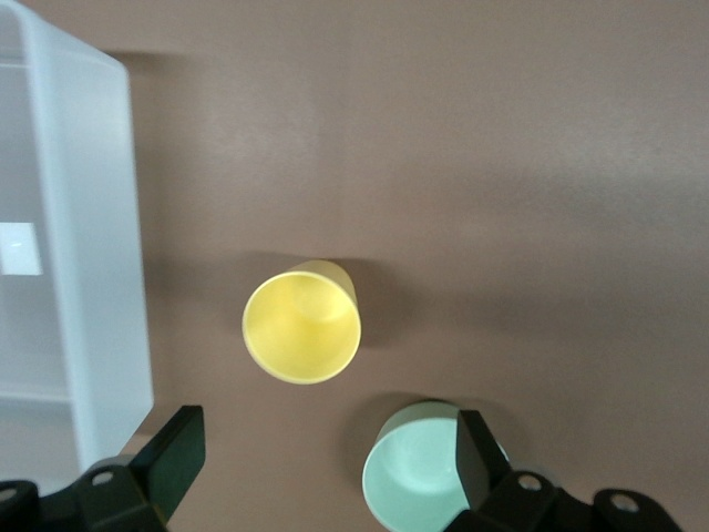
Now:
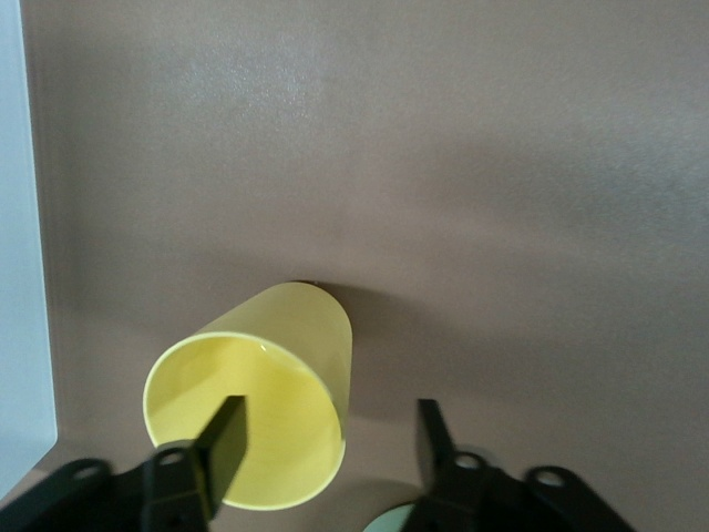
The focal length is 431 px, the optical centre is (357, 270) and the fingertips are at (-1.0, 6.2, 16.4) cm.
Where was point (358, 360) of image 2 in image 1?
[361, 308]
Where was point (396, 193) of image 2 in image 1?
[370, 196]
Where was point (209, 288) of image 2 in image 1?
[256, 272]
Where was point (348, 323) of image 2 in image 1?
[351, 282]
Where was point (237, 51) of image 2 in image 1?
[264, 124]
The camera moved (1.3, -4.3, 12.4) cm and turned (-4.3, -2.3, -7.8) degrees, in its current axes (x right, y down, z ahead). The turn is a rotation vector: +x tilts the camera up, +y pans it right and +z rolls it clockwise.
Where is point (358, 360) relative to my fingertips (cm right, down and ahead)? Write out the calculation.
Match in image 1: (361, 308)
Lens distortion: small
With the camera's turn undone = (361, 308) rotated by (4.3, 2.3, 7.8) degrees = (375, 277)
Shift in y = 277 - 360 = -83 px
Pixels from centre = 277 - 270 = 7 px
Depth = (focal length × move down - pixels from centre × move ahead) / shift = (431 × (-4.3) - 7 × 12.4) / (-83) = (-1853.3 - 86.8) / (-83) = -1940.1 / (-83) = 23.4 cm
Right of the camera = (x - centre x) × depth / focal length = (358 - 357) × 23.4 / 431 = 0.1 cm
Down from the camera = (y - centre y) × depth / focal length = (360 - 270) × 23.4 / 431 = 4.9 cm
From the fingertips = (right, down, depth) - fingertips = (0.1, 4.9, 23.4) - (-1.0, 6.2, 16.4) = (1.1, -1.3, 7.0) cm
Would closing now pinch that exact spot? no
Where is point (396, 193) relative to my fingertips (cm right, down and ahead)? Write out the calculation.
Match in image 1: (370, 196)
Lens distortion: small
With the camera's turn undone = (370, 196) rotated by (4.3, 2.3, 7.8) degrees = (400, 166)
Shift in y = 166 - 193 = -27 px
Pixels from centre = 166 - 270 = -104 px
Depth = (focal length × move down - pixels from centre × move ahead) / shift = (431 × (-4.3) - (-104) × 12.4) / (-27) = (-1853.3 - (-1289.6)) / (-27) = -563.7 / (-27) = 20.9 cm
Right of the camera = (x - centre x) × depth / focal length = (396 - 357) × 20.9 / 431 = 1.9 cm
Down from the camera = (y - centre y) × depth / focal length = (193 - 270) × 20.9 / 431 = -3.7 cm
From the fingertips = (right, down, depth) - fingertips = (1.9, -3.7, 20.9) - (-1.0, 6.2, 16.4) = (2.9, -9.9, 4.5) cm
Would closing now pinch that exact spot? no
